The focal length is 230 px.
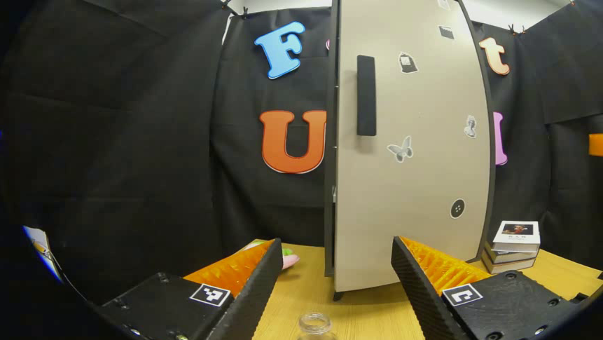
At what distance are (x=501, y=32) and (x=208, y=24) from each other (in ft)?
5.09

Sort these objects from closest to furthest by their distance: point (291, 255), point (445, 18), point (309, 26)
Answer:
point (445, 18) → point (291, 255) → point (309, 26)

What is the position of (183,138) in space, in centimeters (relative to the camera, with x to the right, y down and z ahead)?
(-50.5, -13.0, 84.5)

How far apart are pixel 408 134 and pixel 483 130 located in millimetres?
191

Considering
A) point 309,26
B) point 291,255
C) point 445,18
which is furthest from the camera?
point 309,26

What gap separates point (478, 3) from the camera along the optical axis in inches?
30.61

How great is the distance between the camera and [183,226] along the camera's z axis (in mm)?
863

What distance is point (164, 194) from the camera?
31.17 inches

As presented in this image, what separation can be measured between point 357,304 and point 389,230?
34.4 centimetres

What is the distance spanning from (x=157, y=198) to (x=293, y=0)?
5.872 feet

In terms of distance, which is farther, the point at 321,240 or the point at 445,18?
the point at 321,240

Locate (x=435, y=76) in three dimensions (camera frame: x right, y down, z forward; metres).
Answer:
(0.242, -0.192, 0.323)

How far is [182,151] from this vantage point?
851 mm

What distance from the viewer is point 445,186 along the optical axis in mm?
341

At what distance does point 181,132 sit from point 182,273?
710 millimetres

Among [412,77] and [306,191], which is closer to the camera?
[412,77]

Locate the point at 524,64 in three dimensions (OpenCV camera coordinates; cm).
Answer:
(109.3, -56.4, 56.1)

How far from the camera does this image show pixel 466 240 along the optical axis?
0.35m

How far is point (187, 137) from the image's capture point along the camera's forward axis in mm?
862

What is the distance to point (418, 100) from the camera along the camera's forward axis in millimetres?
326

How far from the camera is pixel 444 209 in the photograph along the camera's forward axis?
34.5 centimetres

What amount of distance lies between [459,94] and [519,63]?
912mm
